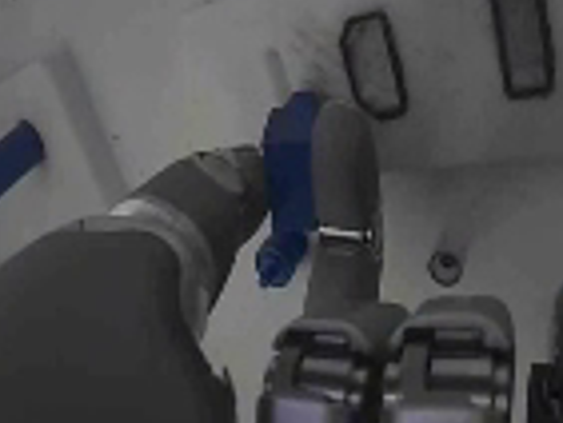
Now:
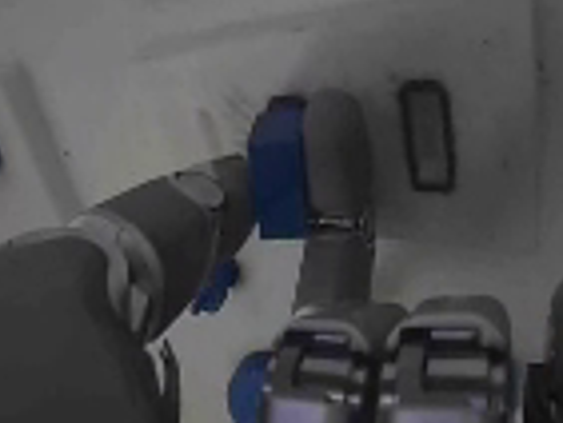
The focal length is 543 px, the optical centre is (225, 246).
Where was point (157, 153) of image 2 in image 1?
[217, 111]
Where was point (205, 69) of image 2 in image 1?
[273, 2]
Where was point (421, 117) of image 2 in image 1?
[512, 14]
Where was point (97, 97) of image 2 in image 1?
[150, 66]
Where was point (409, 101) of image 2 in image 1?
out of view
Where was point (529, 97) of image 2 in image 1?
out of view
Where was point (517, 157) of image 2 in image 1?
out of view
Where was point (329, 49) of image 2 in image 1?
out of view
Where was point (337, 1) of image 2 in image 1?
out of view
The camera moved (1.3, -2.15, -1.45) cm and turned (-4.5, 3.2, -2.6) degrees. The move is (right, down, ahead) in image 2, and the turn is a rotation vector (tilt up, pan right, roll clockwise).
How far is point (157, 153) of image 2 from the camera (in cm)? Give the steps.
In image 1: (217, 111)
Lens distortion: too large to triangulate
Depth by eye ~ 17.3 cm
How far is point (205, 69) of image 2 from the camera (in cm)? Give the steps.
In image 1: (273, 2)
Lens distortion: too large to triangulate
Depth by eye ~ 14.4 cm
